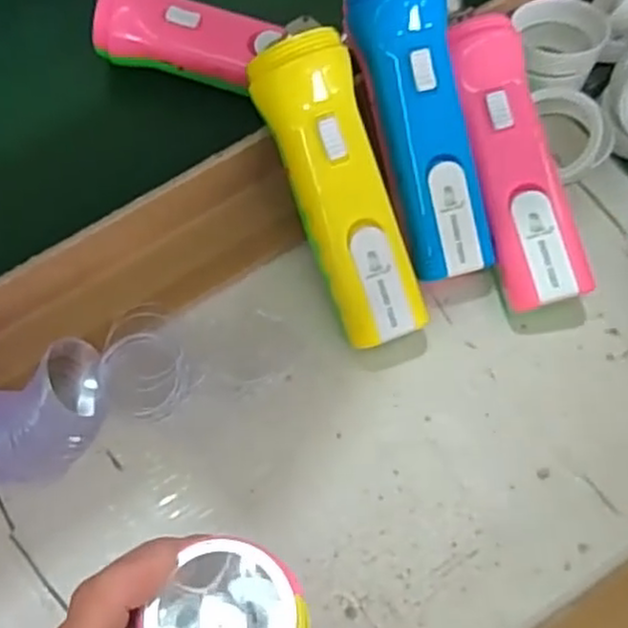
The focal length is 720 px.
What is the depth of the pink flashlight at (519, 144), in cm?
39.3
